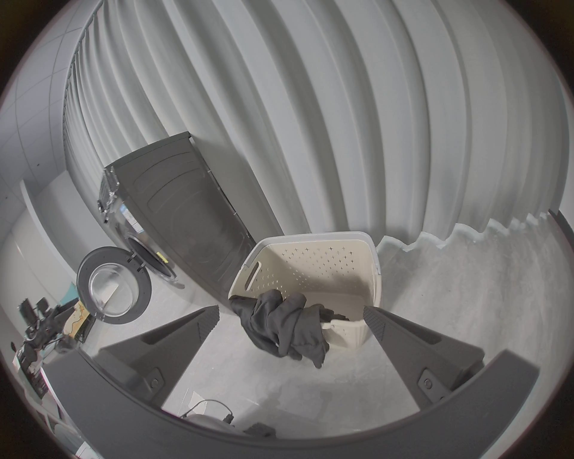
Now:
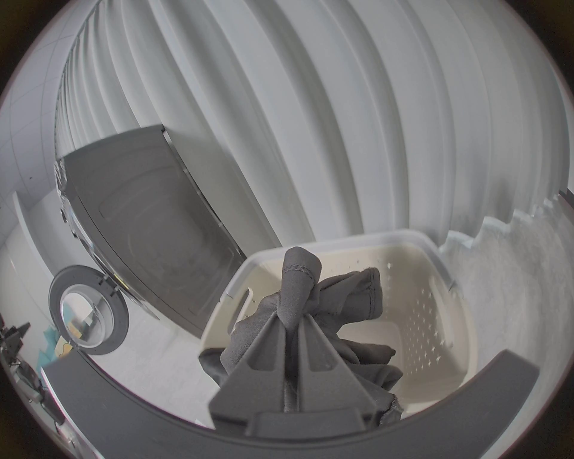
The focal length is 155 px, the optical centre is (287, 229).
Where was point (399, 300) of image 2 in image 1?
[360, 279]
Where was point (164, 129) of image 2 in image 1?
[190, 136]
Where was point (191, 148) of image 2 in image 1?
[213, 153]
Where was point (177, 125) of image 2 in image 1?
[201, 133]
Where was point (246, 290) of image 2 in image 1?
[256, 263]
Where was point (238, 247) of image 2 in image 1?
[247, 232]
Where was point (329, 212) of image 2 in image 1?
[320, 210]
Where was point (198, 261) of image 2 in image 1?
[219, 242]
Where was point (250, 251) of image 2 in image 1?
[257, 235]
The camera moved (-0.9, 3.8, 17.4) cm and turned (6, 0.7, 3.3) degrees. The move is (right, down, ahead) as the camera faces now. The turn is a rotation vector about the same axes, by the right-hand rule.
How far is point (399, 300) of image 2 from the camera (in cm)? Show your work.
Match in image 1: (360, 279)
Lens distortion: too large to triangulate
Depth by eye ≈ 30.3 cm
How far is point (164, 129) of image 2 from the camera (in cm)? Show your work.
Match in image 1: (190, 136)
Lens distortion: too large to triangulate
Depth by eye ≈ 41.7 cm
